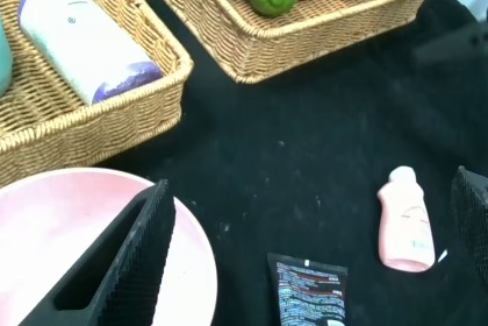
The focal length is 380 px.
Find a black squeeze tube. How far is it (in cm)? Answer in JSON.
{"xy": [308, 282], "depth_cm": 31.4}
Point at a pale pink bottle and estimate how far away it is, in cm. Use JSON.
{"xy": [407, 241], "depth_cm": 35.3}
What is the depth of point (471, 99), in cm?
55.5
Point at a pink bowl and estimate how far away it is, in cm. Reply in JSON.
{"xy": [6, 249], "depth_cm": 22.9}
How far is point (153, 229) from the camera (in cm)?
10.0
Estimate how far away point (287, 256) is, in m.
0.330
